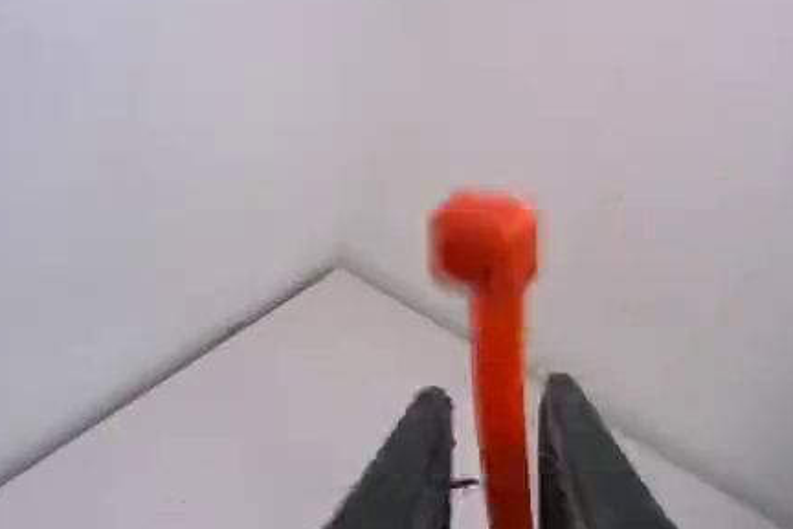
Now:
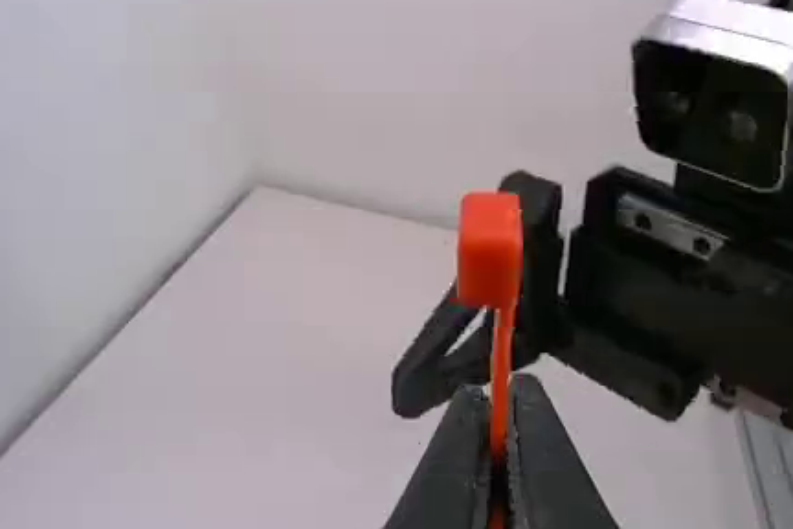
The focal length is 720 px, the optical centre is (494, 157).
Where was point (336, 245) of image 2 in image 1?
[396, 349]
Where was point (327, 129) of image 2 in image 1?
[421, 230]
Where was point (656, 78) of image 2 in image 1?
moved
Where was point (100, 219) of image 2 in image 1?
[185, 263]
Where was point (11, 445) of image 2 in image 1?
[27, 465]
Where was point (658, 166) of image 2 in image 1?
[746, 367]
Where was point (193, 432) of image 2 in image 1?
[198, 510]
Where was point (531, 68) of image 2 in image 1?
[639, 229]
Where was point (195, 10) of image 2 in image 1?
[335, 89]
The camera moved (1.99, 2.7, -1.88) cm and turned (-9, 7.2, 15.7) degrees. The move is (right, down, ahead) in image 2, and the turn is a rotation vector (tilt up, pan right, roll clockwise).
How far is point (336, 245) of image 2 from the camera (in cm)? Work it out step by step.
Same point in image 1: (396, 349)
Lens distortion: small
With the camera's turn undone = (396, 349) rotated by (9, -7.2, -15.7) degrees = (348, 267)
Shift in y = 267 - 245 = 22 px
Pixels from centre = 267 - 157 = 110 px
Depth = (focal length × move down - pixels from centre × move ahead) / shift = (720 × 2.7 - 110 × (-1.88)) / 22 = (1944 - (-206.8)) / 22 = 2150.8 / 22 = 97.8 cm
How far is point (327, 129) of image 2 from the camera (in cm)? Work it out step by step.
Same point in image 1: (421, 230)
Lens distortion: small
With the camera's turn undone = (421, 230) rotated by (9, -7.2, -15.7) degrees = (337, 148)
Shift in y = 148 - 129 = 19 px
Pixels from centre = 148 - 157 = -9 px
Depth = (focal length × move down - pixels from centre × move ahead) / shift = (720 × 2.7 - (-9) × (-1.88)) / 19 = (1944 - 16.92) / 19 = 1927.08 / 19 = 101.4 cm
